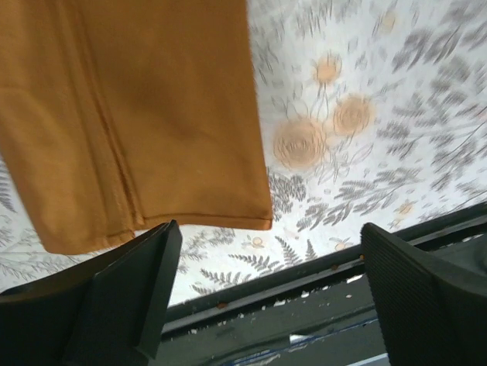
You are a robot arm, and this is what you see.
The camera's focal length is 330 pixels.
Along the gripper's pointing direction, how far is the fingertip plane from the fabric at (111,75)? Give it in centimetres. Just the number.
10.2
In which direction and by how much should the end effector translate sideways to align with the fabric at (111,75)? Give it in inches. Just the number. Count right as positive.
-3.9
